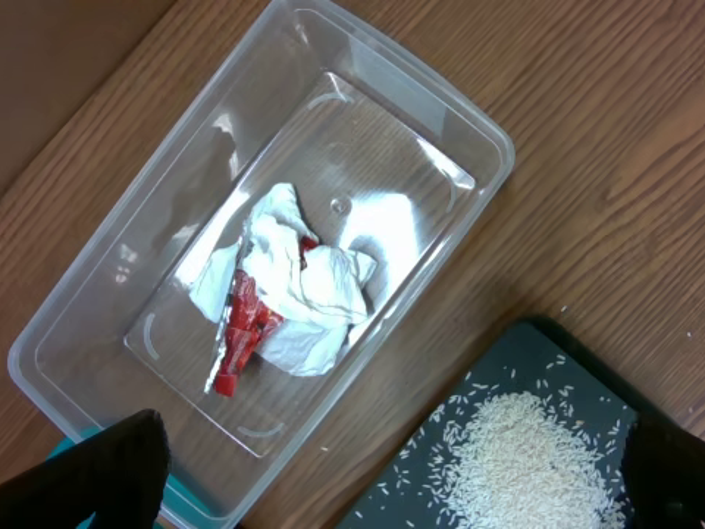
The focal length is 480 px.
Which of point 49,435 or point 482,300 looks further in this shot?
point 49,435

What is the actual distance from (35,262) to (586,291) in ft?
1.53

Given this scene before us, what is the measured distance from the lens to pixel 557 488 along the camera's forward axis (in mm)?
356

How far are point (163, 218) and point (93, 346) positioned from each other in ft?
0.39

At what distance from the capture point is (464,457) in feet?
1.21

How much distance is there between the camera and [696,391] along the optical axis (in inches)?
13.53

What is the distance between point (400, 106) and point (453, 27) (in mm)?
87

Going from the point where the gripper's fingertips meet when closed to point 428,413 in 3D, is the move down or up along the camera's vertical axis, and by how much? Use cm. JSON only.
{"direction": "down", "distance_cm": 8.5}

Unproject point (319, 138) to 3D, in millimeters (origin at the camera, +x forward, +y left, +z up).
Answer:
(396, 26, 103)

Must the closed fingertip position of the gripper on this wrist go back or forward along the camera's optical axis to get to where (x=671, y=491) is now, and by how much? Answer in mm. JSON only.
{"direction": "back", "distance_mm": 19}

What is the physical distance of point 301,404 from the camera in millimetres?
394

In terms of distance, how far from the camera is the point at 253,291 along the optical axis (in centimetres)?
36.6

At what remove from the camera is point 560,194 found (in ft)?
1.20

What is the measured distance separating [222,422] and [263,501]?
7.4 centimetres

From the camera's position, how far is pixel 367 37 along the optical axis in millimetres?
300

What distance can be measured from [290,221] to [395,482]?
8.82 inches

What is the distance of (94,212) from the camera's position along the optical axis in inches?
16.90

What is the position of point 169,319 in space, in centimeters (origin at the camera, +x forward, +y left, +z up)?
(41.4, 15.2, -4.6)

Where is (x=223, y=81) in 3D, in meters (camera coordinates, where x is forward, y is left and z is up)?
(0.310, 0.081, 0.117)

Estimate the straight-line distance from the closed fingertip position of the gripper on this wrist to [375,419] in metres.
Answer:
0.30

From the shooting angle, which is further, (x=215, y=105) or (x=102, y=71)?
(x=102, y=71)

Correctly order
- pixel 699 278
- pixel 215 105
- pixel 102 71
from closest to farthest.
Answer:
pixel 215 105, pixel 699 278, pixel 102 71

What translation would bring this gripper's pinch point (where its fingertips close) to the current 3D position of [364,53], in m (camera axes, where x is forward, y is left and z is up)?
(0.222, -0.001, 0.175)

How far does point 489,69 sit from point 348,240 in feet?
0.59

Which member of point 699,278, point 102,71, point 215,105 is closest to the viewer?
point 215,105

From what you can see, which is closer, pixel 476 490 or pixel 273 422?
pixel 476 490

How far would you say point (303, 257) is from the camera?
363 millimetres
